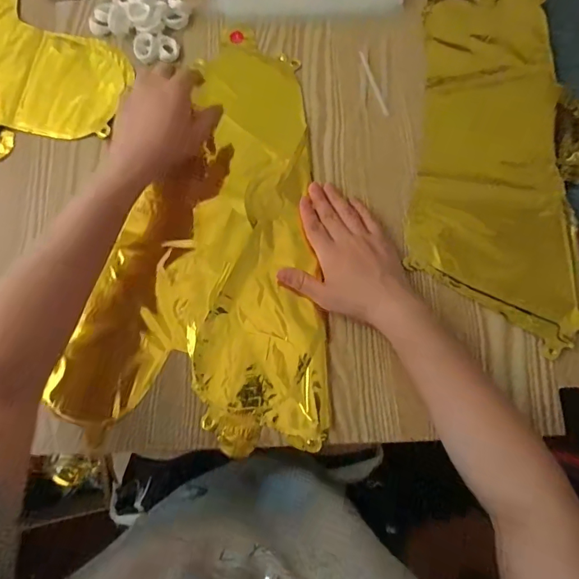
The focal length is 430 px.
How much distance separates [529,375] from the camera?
417 millimetres

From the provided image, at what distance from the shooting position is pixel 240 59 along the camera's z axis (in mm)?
464

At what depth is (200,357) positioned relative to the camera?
40.7 centimetres

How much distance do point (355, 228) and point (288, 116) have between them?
6.01 inches

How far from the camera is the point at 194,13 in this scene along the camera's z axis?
0.475m

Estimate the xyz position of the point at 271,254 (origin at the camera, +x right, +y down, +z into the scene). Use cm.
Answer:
(-1.8, -3.4, 42.3)

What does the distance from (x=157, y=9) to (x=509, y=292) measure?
1.568 ft

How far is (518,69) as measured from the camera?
0.501m

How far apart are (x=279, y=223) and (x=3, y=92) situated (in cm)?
33.4

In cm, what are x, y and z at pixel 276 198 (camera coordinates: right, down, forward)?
(-1.3, -9.4, 43.8)

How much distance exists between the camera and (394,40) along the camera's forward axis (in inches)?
18.78

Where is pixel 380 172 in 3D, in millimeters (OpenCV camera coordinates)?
(95, -123, 448)

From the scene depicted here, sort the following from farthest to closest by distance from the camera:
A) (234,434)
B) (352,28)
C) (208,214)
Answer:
(352,28) → (208,214) → (234,434)

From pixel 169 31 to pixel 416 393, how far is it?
460mm

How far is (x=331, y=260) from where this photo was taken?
0.405m

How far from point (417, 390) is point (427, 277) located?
11.1 cm

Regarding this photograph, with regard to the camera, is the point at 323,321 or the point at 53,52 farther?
the point at 53,52

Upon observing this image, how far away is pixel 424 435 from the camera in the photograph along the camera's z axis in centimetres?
39.2

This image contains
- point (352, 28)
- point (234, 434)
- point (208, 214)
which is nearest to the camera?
point (234, 434)

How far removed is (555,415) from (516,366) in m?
0.055

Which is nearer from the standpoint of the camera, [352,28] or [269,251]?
[269,251]

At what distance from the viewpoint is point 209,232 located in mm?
437
